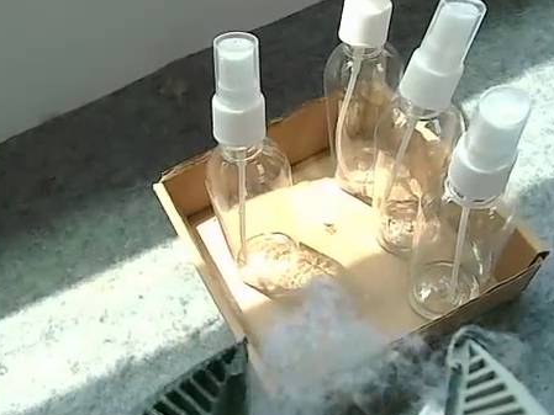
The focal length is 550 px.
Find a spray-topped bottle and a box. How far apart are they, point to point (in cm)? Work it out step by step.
Spray-topped bottle: at (247, 170), depth ≈ 23.3 cm
Box: at (338, 230), depth ≈ 32.2 cm
Difference across the image ≈ 5.4 cm
Depth difference = 32.2 - 23.3 = 8.9 cm
Distance = sqrt(difference across the image^2 + depth difference^2) = sqrt(5.4^2 + 8.9^2) = 10.4 cm
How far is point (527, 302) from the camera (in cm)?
28.9
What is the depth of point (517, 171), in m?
0.33
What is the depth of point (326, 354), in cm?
28.8
